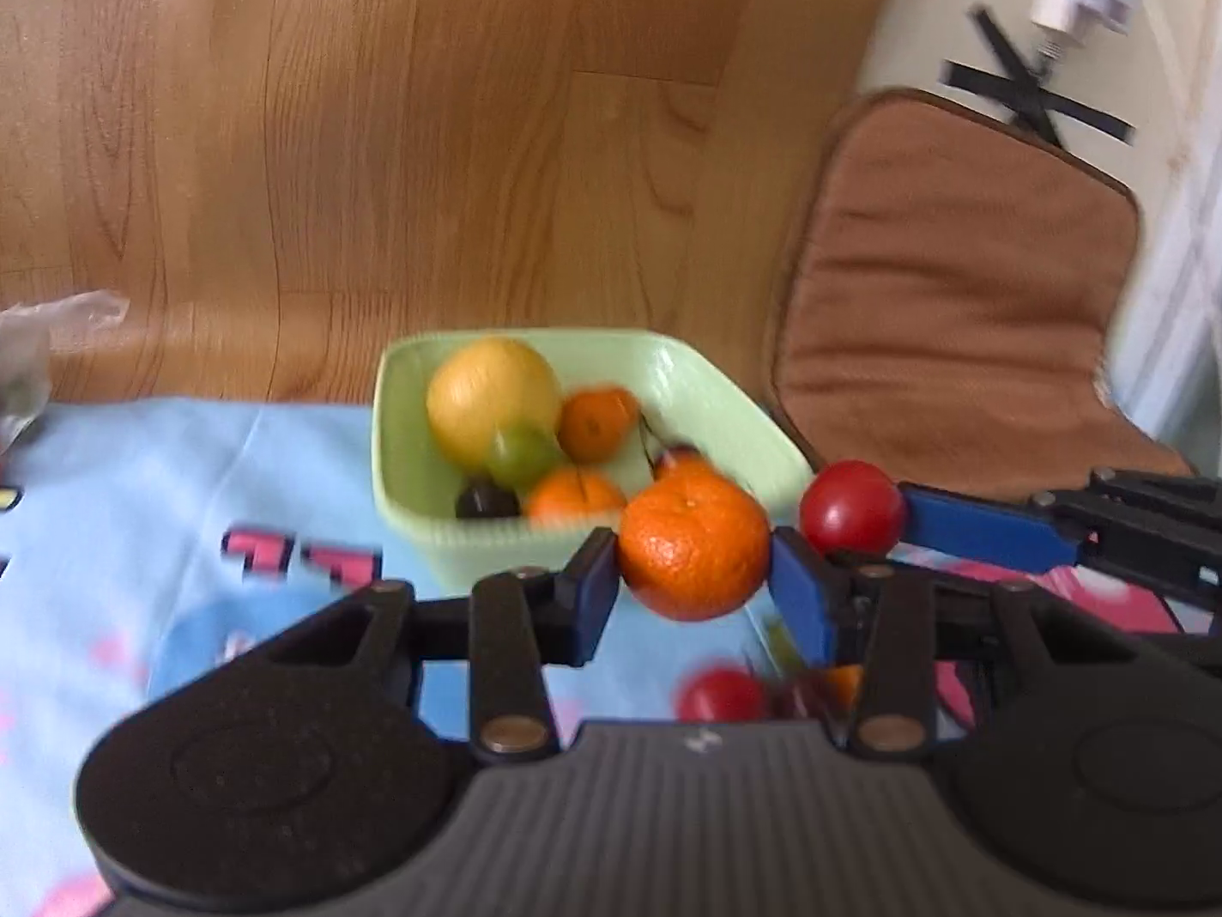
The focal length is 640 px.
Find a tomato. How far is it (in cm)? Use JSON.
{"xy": [851, 507], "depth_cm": 16.4}
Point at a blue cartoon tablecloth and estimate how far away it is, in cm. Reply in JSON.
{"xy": [172, 490], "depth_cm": 22.6}
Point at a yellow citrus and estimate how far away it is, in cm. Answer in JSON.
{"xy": [491, 397], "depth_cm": 26.1}
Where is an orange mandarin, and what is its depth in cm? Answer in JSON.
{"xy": [693, 543], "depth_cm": 14.1}
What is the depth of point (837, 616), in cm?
10.1
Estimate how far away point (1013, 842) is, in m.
0.040
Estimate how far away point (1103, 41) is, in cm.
39.4
